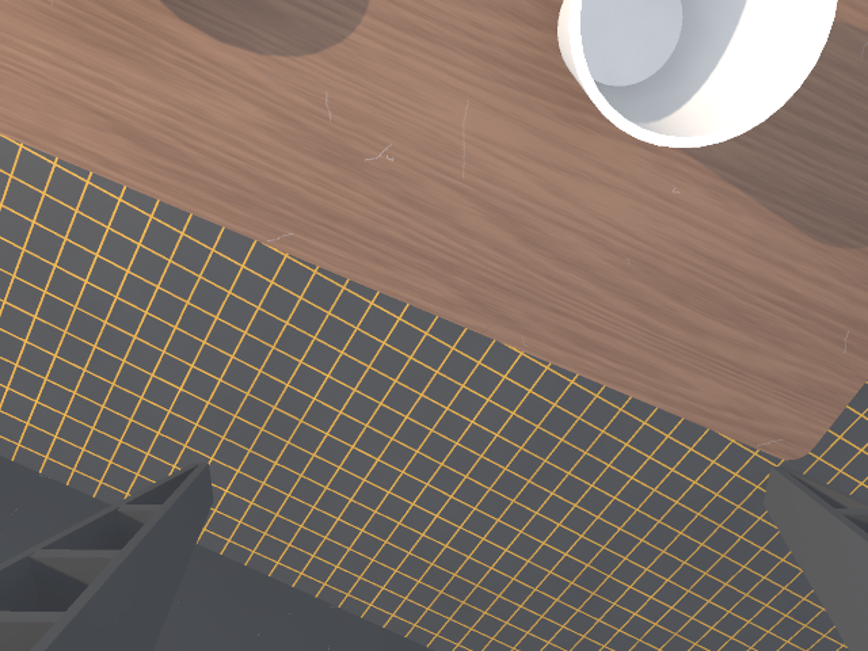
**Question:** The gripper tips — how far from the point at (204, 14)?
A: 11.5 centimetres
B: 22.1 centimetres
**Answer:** B

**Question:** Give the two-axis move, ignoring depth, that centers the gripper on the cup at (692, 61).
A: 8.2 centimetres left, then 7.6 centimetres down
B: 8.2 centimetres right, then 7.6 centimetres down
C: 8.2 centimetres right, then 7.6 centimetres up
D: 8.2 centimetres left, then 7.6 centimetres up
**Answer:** C

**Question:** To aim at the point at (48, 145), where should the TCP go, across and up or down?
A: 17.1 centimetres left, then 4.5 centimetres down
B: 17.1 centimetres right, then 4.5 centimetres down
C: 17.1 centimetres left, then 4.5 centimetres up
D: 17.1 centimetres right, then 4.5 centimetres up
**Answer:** C

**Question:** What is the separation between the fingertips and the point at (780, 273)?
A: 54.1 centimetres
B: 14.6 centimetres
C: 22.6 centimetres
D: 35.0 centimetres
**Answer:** C

